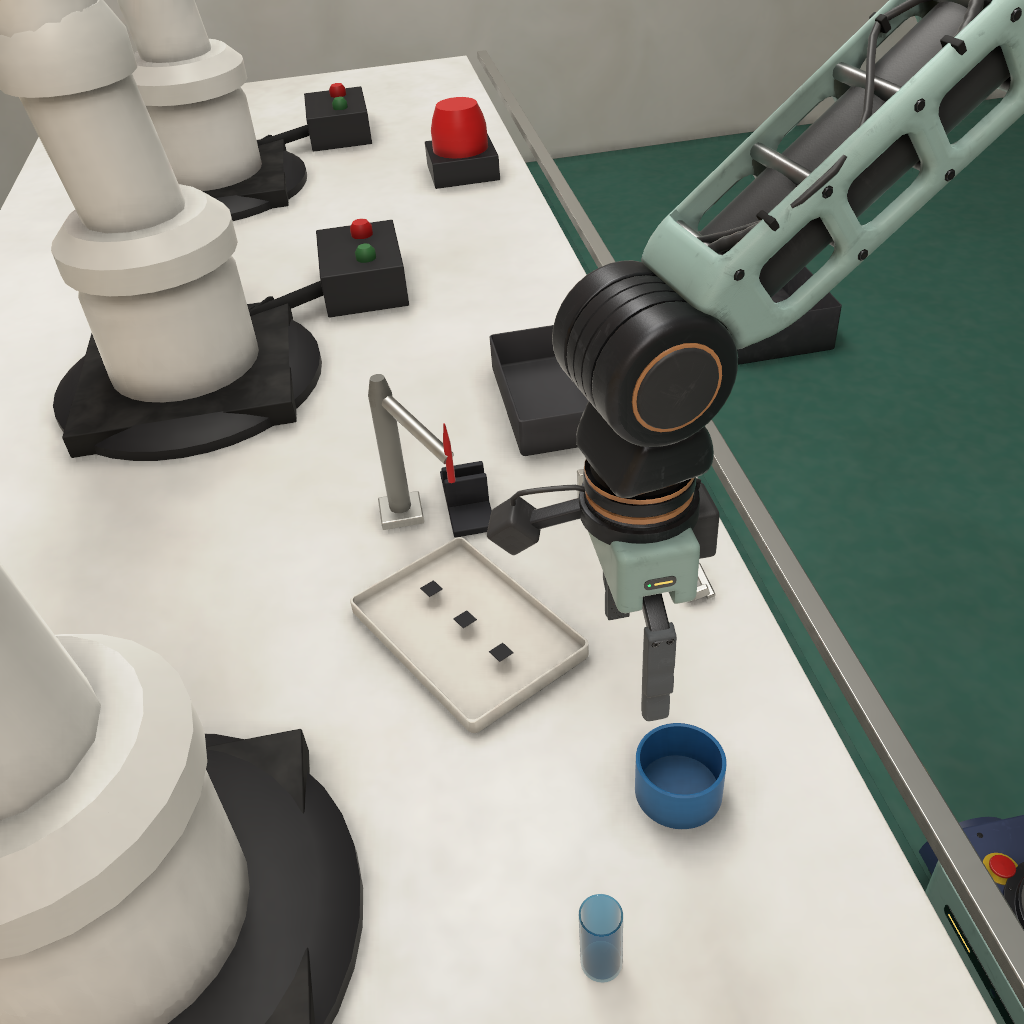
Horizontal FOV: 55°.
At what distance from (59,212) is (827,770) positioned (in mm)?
1804

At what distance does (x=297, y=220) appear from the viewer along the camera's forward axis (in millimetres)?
1851

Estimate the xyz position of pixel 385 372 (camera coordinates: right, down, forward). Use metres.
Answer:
(-0.183, -0.202, 1.420)

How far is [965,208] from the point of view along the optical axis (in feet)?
11.316

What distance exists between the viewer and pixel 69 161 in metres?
1.161

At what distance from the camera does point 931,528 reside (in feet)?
7.275

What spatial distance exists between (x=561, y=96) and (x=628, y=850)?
363.0cm

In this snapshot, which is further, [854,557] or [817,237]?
[854,557]

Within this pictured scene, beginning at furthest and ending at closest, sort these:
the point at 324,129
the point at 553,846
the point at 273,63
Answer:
the point at 273,63 → the point at 324,129 → the point at 553,846

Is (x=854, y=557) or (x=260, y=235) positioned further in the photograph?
(x=854, y=557)

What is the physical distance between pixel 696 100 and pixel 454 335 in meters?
3.006

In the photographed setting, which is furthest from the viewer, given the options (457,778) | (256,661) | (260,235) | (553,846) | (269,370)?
(260,235)

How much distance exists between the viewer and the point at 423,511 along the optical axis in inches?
46.31

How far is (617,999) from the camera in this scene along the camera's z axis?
731 mm

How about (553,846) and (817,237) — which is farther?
(553,846)

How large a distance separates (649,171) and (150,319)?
3.024 m

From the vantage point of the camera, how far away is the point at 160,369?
1.300 metres

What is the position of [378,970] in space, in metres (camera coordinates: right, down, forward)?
(-0.103, 0.354, 0.759)

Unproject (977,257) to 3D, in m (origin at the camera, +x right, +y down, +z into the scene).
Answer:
(1.502, -0.821, 3.171)

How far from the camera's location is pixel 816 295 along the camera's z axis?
0.485m

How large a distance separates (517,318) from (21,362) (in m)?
0.766

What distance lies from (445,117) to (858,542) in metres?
1.261

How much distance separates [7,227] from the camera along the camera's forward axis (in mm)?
1915
